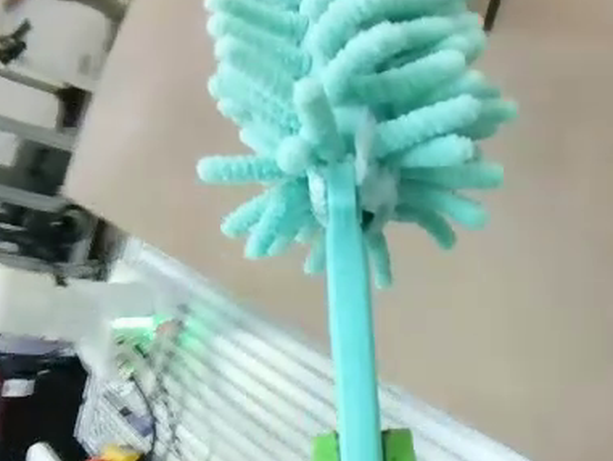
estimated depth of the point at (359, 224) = 13.5cm
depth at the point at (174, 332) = 99.3cm
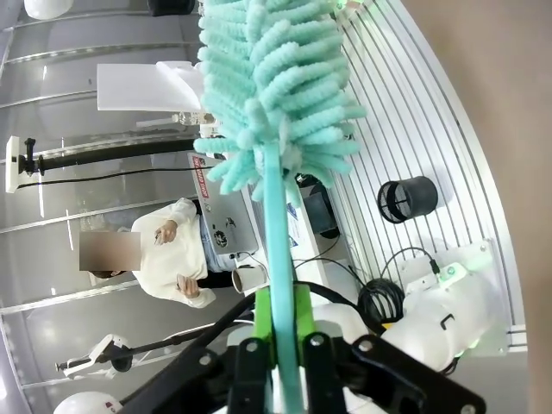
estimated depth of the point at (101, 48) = 268.7cm
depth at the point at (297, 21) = 14.5cm
